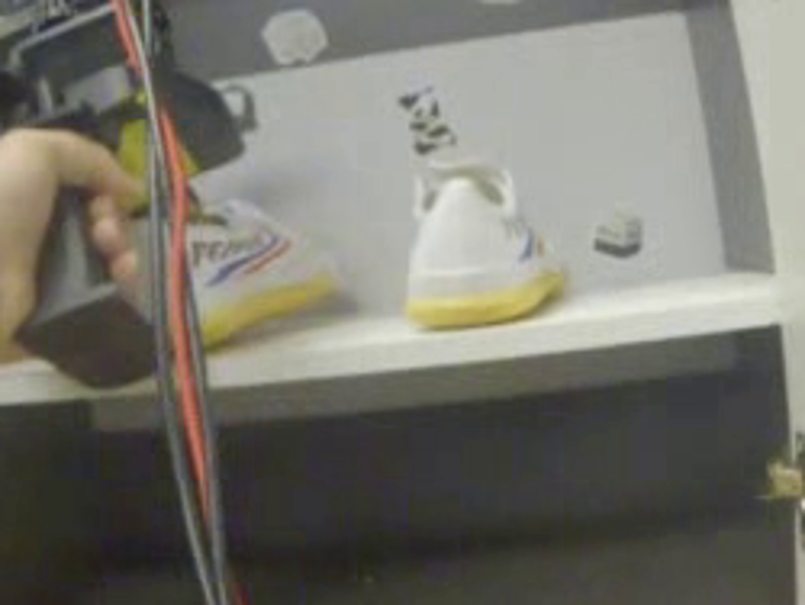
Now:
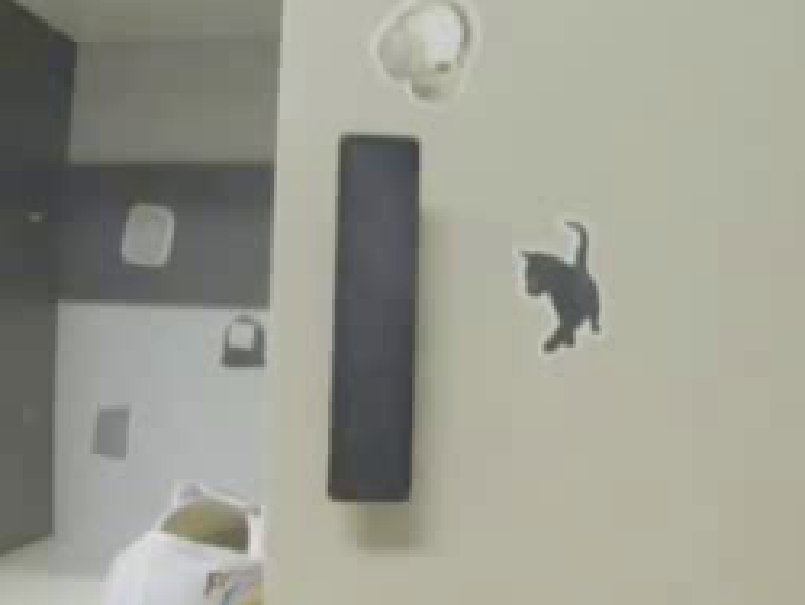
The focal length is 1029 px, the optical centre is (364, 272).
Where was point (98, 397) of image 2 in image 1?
hidden
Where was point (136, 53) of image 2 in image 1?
out of view
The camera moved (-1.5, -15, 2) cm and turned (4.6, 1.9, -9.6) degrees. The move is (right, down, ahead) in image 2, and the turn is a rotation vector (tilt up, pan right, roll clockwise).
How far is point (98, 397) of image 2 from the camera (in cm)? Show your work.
Same point in image 1: hidden, so can't triangulate
Estimated depth: about 78.4 cm
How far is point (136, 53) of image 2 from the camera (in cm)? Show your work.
Same point in image 1: out of view, so can't triangulate
Estimated depth: about 79.3 cm
